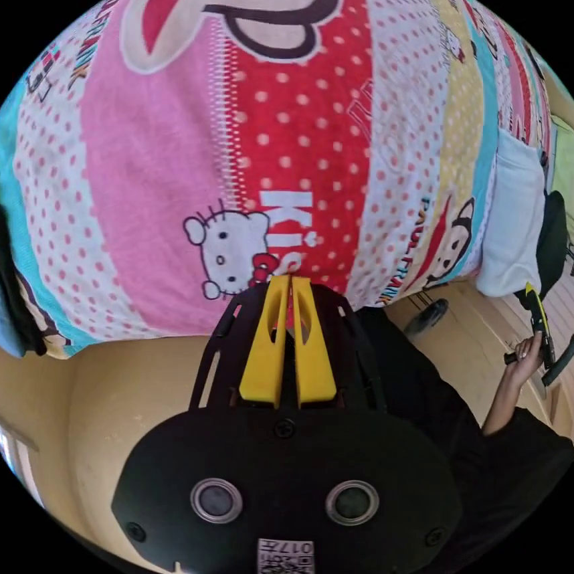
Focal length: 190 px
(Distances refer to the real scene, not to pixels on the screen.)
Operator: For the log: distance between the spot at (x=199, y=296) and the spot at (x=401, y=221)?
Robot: Approximately 8.4 inches.
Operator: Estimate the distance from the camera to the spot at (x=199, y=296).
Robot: Approximately 6.0 inches.
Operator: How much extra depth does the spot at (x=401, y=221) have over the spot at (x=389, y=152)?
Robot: Approximately 2.0 inches.
